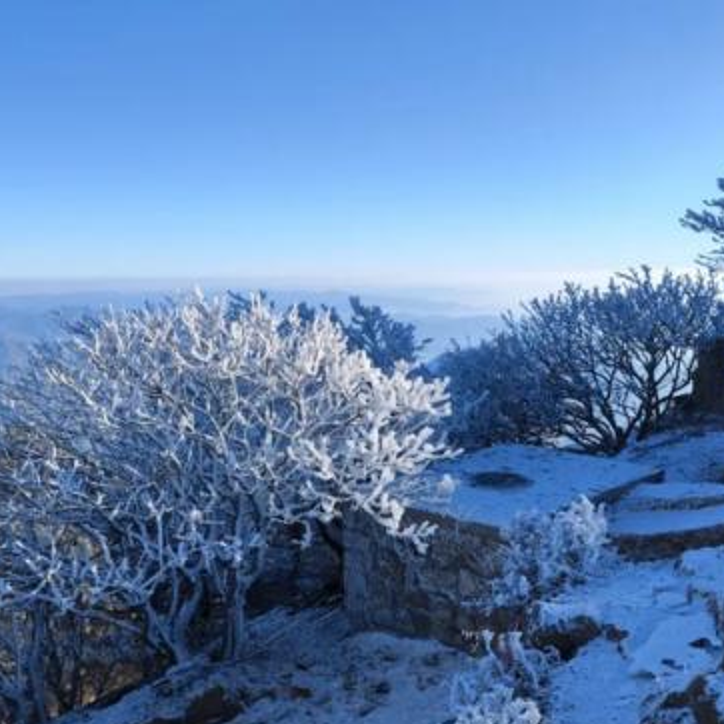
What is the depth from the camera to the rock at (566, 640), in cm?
395.3
